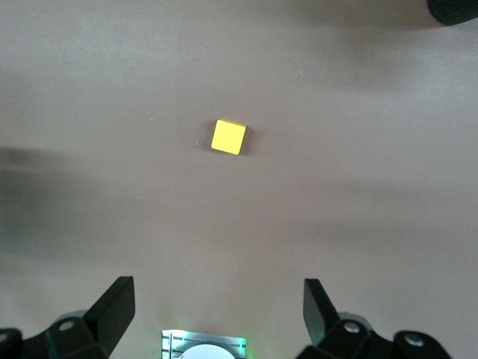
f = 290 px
The gripper tips — how far from the yellow block near 228,137? Answer: The yellow block near 228,137 is 35.7 cm away.
